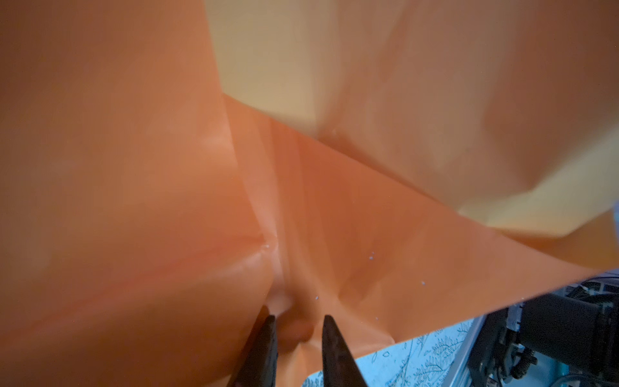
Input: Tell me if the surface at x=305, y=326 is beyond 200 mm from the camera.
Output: No
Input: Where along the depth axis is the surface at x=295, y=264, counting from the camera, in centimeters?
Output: Roughly 9.8 cm
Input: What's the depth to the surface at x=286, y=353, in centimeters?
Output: Roughly 9.8 cm
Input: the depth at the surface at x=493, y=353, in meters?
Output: Roughly 0.232 m
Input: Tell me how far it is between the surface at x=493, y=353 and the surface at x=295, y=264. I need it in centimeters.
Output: Roughly 27.8 cm
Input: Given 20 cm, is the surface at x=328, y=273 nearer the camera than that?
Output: Yes
